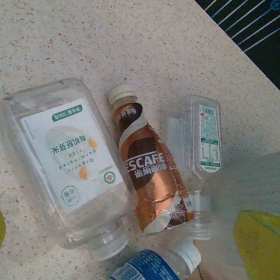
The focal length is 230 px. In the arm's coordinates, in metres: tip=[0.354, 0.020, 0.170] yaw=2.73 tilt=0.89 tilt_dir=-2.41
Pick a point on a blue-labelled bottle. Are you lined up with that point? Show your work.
Blue-labelled bottle: pixel (154, 268)
Spot straight below the gripper: (57, 215)
Gap right in the picture ≈ 0.089 m
Gap up in the picture ≈ -0.044 m
Picture right, in the arm's axes = (cos(yaw), sin(yaw)) = (cos(2.73), sin(2.73)) = (-0.916, 0.400)
Picture up, in the arm's axes = (-sin(yaw), cos(yaw)) = (-0.400, -0.916)
Move = gap right * picture right + gap up * picture up = 0.089 * (-0.916, 0.400) + (-0.044) * (-0.400, -0.916) = (-0.064, 0.076) m
Goal = tip + move = (0.354, 0.020) + (-0.064, 0.076) = (0.290, 0.096) m
Length of the move = sqrt((-0.064)^2 + 0.076^2) = 0.099 m
Lined up (within 0.02 m)? 0.099 >= 0.02, so no
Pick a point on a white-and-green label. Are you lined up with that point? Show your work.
White-and-green label: pixel (67, 172)
Spot straight below the gripper: (57, 215)
Gap right in the picture ≈ 0.006 m
Gap up in the picture ≈ 0.034 m
Picture right, in the arm's axes = (cos(yaw), sin(yaw)) = (cos(2.73), sin(2.73)) = (-0.916, 0.400)
Picture up, in the arm's axes = (-sin(yaw), cos(yaw)) = (-0.400, -0.916)
Move = gap right * picture right + gap up * picture up = 0.006 * (-0.916, 0.400) + 0.034 * (-0.400, -0.916) = (-0.019, -0.029) m
Goal = tip + move = (0.354, 0.020) + (-0.019, -0.029) = (0.335, -0.009) m
Length of the move = sqrt((-0.019)^2 + (-0.029)^2) = 0.035 m
Lined up (within 0.02 m)? 0.035 >= 0.02, so no
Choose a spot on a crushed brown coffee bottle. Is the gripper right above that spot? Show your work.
Crushed brown coffee bottle: pixel (147, 175)
Spot straight below the gripper: (57, 215)
Gap right in the picture ≈ 0.083 m
Gap up in the picture ≈ 0.037 m
Picture right, in the arm's axes = (cos(yaw), sin(yaw)) = (cos(2.73), sin(2.73)) = (-0.916, 0.400)
Picture up, in the arm's axes = (-sin(yaw), cos(yaw)) = (-0.400, -0.916)
Move = gap right * picture right + gap up * picture up = 0.083 * (-0.916, 0.400) + 0.037 * (-0.400, -0.916) = (-0.091, -0.001) m
Goal = tip + move = (0.354, 0.020) + (-0.091, -0.001) = (0.263, 0.019) m
Length of the move = sqrt((-0.091)^2 + (-0.001)^2) = 0.091 m
Lined up (within 0.02 m)? 0.091 >= 0.02, so no
